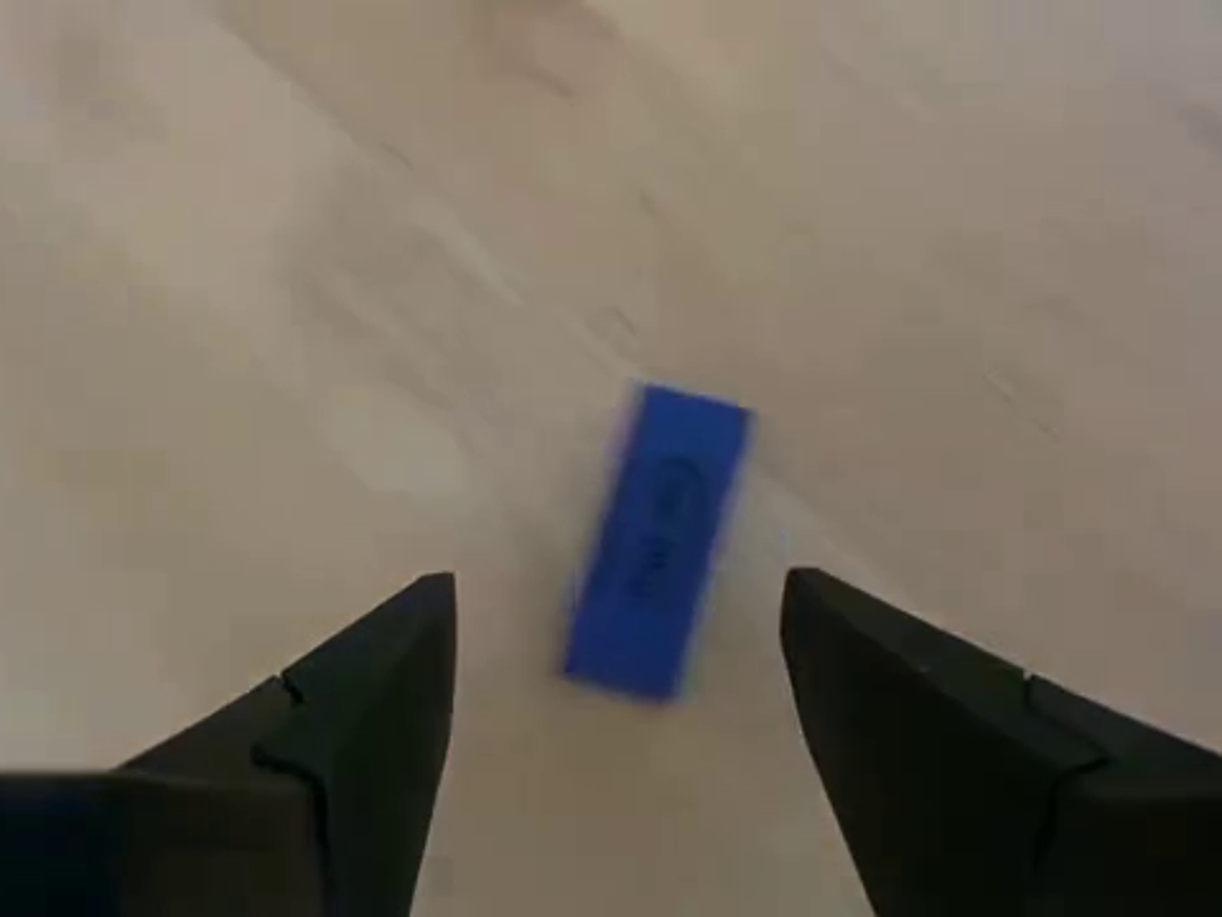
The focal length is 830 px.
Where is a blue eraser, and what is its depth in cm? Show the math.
Location: (655, 538)
Opposite edges: (614, 690), (695, 395)
Apparent size = sqrt((695 - 614)^2 + (690 - 395)^2) = 306 px
Physical size ≈ 5.3 cm
Depth = focal length * physical size / apparent size = 830 * 5.3 / 306 = 14.4 cm
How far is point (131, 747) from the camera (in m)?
0.148
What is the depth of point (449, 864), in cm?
14.0
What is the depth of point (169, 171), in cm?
16.5
